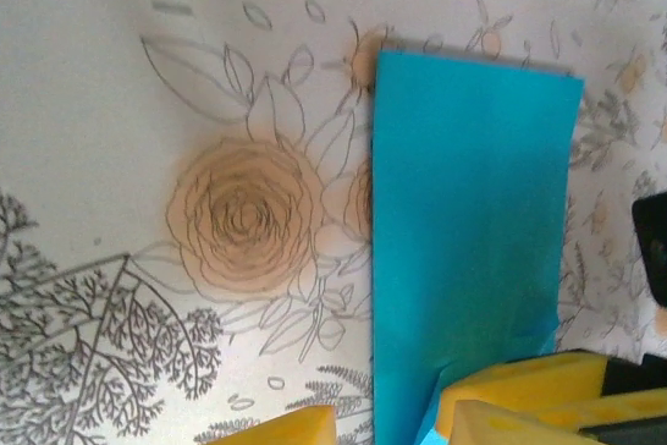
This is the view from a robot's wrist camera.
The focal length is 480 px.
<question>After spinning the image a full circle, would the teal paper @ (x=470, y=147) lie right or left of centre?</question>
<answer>right</answer>
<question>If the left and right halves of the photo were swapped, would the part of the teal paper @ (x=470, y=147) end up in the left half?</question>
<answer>yes</answer>
